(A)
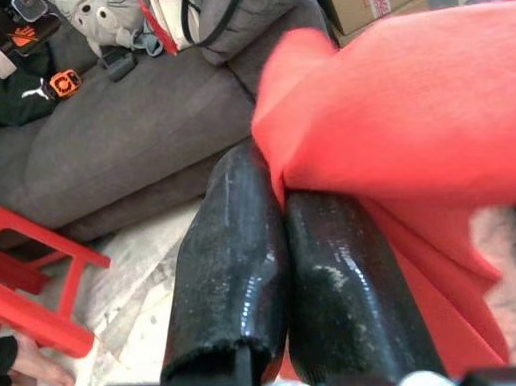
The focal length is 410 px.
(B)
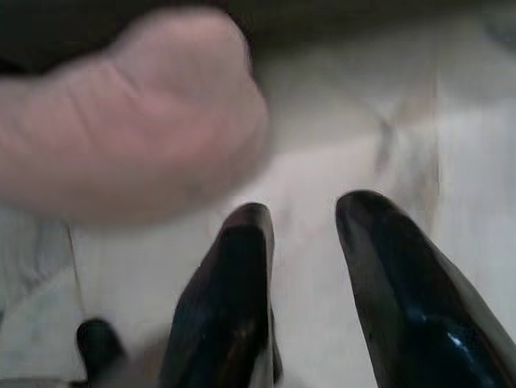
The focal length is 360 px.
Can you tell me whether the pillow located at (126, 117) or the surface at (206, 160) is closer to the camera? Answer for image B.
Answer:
The closer one is the pillow located at (126, 117).
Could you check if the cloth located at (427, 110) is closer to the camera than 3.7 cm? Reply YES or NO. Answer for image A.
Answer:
NO
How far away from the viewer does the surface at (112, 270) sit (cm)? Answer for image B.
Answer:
The surface at (112, 270) sits about 63.5 cm away.
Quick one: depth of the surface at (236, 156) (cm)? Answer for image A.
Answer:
Looks like 7.5 cm.
